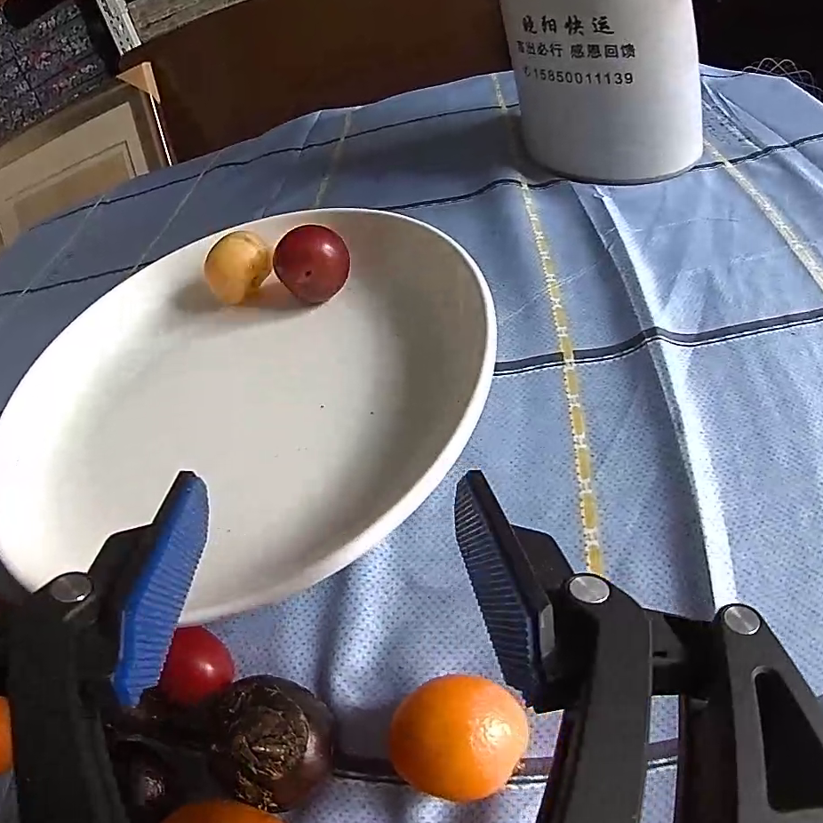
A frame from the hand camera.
[request] Which is it for the soft blue checked cloth @ x=796, y=370 to reach the red fruit @ x=312, y=258: farther from the camera, or closer to it? Answer in JSON.
[reply] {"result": "farther"}
[request] Is the red fruit @ x=312, y=258 too wide relative to a 2 centimeters gripper opening? Answer in JSON.
[reply] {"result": true}
[request] To get the white plate @ x=317, y=422 to the orange @ x=460, y=731, which way does it have to go in the frame: down or up? Answer in JSON.
[reply] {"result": "down"}
[request] Which side of the white plate @ x=317, y=422 is the orange @ x=460, y=731 on in the image, left or right? Answer in JSON.
[reply] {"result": "right"}
